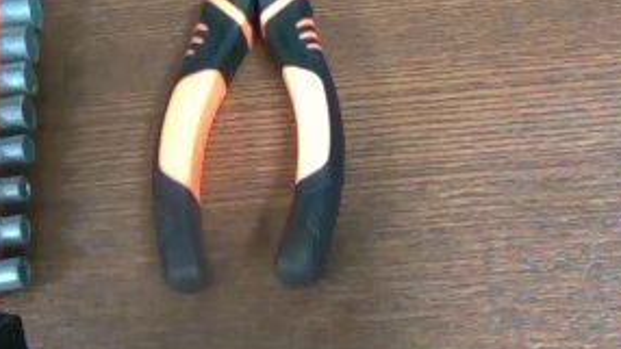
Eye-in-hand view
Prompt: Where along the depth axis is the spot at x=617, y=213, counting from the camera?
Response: 19.1 cm

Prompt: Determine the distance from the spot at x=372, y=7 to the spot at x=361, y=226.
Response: 7.6 cm

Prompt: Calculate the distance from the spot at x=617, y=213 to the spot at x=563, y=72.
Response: 4.7 cm

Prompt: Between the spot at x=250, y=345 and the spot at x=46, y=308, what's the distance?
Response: 5.9 cm

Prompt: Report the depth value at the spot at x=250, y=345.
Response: 19.4 cm

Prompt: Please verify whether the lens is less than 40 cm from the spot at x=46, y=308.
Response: yes

